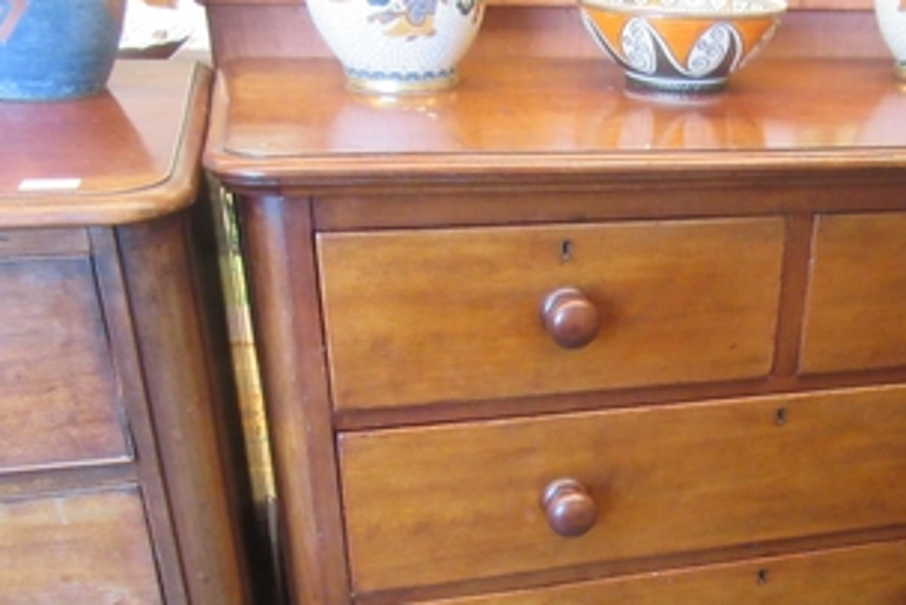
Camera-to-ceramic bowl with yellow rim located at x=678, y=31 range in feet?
About 5.5ft.

